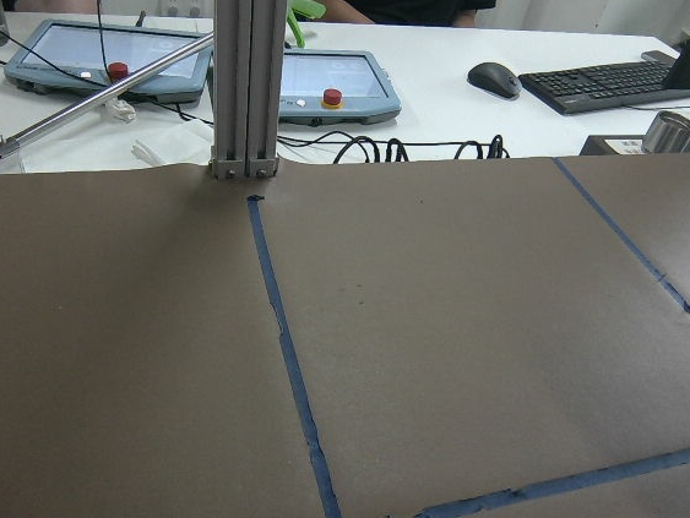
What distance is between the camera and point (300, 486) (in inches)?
14.62

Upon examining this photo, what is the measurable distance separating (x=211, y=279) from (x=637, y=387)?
370mm

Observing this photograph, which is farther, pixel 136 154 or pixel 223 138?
pixel 136 154

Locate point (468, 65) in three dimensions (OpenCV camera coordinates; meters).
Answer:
(0.256, -0.401, 1.182)

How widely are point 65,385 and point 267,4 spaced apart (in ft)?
1.14

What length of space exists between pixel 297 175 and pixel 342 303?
0.19 m

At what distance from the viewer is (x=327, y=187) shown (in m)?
0.62

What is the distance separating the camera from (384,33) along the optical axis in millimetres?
1240

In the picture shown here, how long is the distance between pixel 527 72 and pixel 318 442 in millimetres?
1036

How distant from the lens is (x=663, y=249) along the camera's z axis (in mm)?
626

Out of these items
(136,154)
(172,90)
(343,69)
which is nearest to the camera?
(136,154)

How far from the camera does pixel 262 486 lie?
367 mm

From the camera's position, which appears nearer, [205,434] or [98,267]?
[205,434]

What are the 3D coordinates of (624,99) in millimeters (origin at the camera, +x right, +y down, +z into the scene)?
(550, -314, 1128)

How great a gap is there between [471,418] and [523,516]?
0.07 meters

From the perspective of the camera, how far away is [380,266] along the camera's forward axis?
0.54 meters

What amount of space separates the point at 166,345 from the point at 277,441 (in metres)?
0.12

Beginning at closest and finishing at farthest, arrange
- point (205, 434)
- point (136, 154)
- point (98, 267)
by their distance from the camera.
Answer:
point (205, 434) → point (98, 267) → point (136, 154)

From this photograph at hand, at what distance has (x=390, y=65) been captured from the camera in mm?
1126

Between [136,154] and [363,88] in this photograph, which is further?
[363,88]

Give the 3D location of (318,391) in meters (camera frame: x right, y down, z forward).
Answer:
(-0.020, 0.099, 0.427)

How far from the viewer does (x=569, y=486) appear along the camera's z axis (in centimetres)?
40.0

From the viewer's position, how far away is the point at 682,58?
866 millimetres
